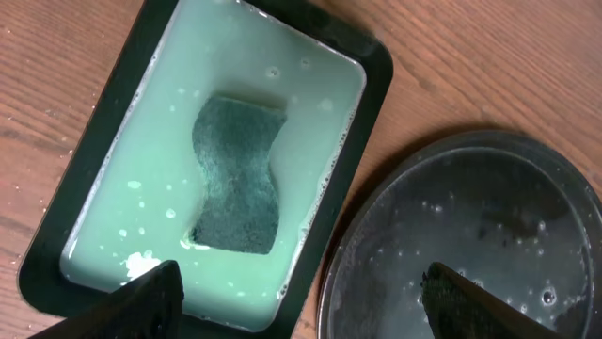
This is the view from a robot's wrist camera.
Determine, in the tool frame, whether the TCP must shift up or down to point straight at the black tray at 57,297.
down

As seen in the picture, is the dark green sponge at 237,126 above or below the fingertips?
above

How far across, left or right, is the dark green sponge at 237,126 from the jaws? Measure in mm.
left by 48 mm

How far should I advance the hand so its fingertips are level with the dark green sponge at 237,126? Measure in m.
0.15 m

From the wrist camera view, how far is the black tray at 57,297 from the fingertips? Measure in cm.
21 cm

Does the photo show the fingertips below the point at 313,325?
no

